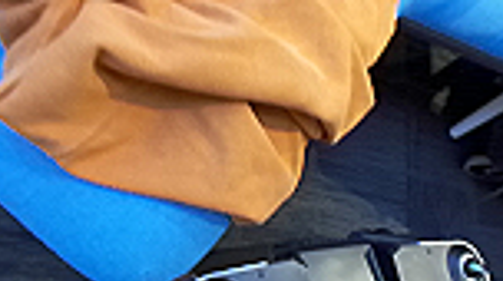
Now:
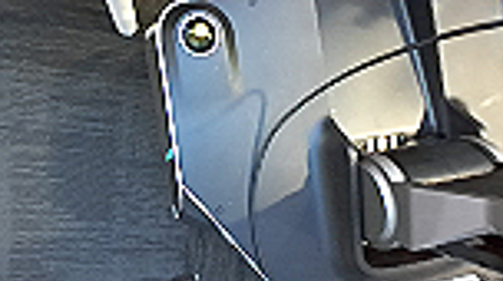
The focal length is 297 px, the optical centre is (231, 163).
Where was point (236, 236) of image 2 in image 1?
out of view
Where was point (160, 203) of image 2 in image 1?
out of view
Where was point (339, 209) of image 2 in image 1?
out of view
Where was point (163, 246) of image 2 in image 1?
out of view
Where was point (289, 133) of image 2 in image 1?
out of view
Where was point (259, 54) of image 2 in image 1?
out of view
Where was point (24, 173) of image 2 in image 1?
out of view
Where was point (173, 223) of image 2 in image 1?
out of view
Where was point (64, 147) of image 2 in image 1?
out of view
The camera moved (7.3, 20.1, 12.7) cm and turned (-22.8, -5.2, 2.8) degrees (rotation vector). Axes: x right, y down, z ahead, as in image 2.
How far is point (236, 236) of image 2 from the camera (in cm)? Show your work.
Same point in image 1: out of view, so can't triangulate
Depth by eye ≈ 40.1 cm
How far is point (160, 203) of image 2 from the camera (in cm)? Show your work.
Same point in image 1: out of view, so can't triangulate
Depth by eye ≈ 68.6 cm
